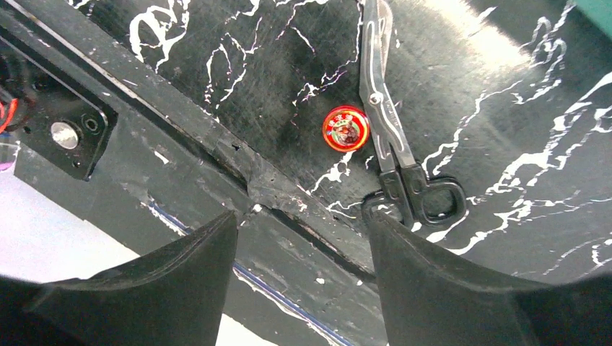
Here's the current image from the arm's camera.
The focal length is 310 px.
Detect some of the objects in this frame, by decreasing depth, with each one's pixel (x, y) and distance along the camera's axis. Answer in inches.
1. black handled scissors: [405, 184]; 7.4 in
2. red round cap: [346, 128]; 6.8 in

